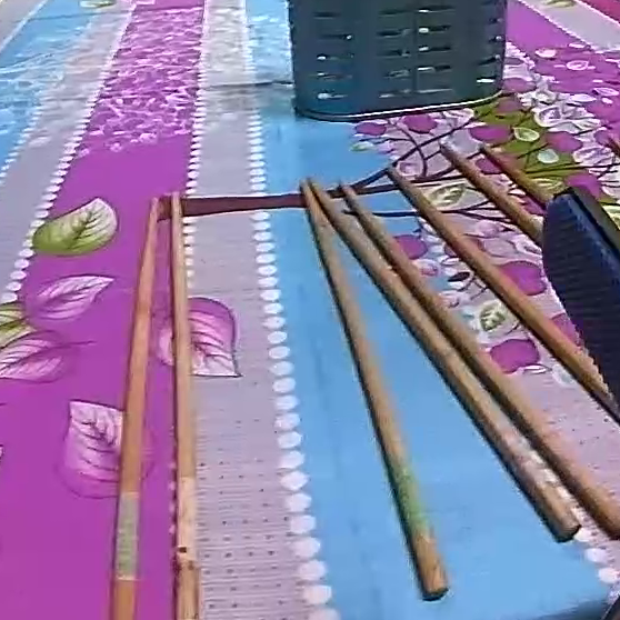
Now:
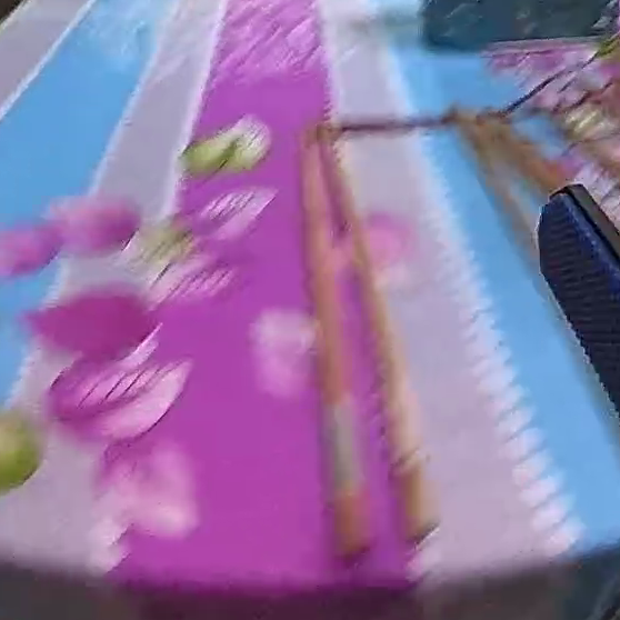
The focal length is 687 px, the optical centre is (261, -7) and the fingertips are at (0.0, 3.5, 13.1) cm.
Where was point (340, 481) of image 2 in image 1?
[122, 569]
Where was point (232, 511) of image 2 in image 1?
[26, 588]
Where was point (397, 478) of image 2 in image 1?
[177, 569]
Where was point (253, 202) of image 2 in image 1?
[89, 287]
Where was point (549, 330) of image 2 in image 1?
[364, 425]
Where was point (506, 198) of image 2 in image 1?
[340, 284]
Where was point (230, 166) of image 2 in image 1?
[75, 248]
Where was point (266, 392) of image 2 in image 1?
[69, 478]
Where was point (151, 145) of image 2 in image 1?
[10, 221]
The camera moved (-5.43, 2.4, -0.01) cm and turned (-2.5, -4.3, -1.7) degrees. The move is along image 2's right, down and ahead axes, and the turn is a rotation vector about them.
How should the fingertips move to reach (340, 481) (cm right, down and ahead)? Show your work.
In image 1: (122, 569)
Lens distortion: too large to triangulate
Depth by eye ≈ 15.1 cm
Right of the camera ≈ 2.2 cm
Down from the camera ≈ 13.2 cm
From the fingertips = (right, down, depth) − fingertips = (2.2, 13.2, 15.1) − (0.0, 3.5, 13.1) = (2.2, 9.7, 2.0) cm
Would the fingertips close on that exact spot? no
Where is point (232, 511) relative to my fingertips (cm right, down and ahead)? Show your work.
In image 1: (26, 588)
Lens distortion: too large to triangulate
Depth by eye ≈ 14.3 cm
Right of the camera ≈ -0.7 cm
Down from the camera ≈ 13.7 cm
From the fingertips = (right, down, depth) − fingertips = (-0.7, 13.7, 14.3) − (0.0, 3.5, 13.1) = (-0.7, 10.2, 1.2) cm
Would the fingertips close on that exact spot? no
